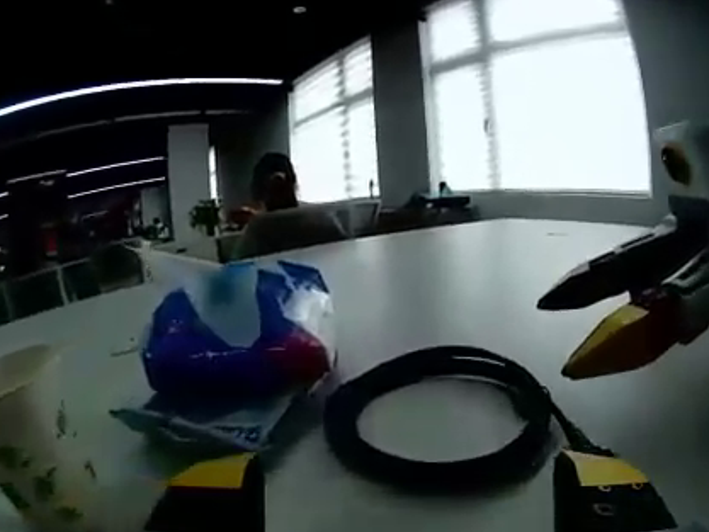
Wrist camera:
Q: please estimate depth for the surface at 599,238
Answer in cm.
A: 84.8 centimetres
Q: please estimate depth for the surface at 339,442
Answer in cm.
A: 17.2 centimetres
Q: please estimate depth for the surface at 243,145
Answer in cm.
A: 558.8 centimetres
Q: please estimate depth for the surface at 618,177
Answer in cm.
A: 172.3 centimetres
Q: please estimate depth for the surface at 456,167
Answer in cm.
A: 281.2 centimetres
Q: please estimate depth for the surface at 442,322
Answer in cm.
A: 35.5 centimetres
